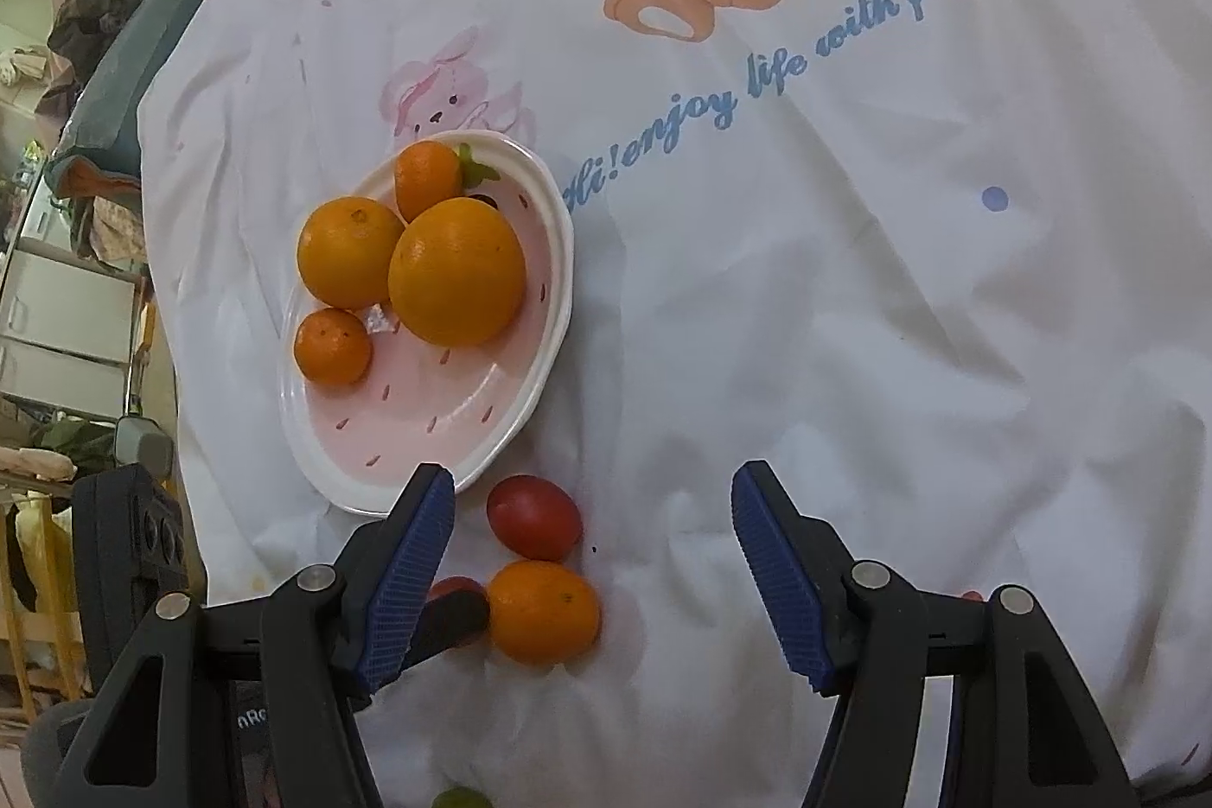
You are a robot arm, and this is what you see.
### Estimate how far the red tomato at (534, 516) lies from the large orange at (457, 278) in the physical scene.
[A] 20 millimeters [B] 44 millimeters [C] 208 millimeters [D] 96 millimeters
D

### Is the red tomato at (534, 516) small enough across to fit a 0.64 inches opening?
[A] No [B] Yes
A

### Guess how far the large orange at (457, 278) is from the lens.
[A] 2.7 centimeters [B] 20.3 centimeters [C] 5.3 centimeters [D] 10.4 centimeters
B

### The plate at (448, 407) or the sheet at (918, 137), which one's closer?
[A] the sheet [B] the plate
A

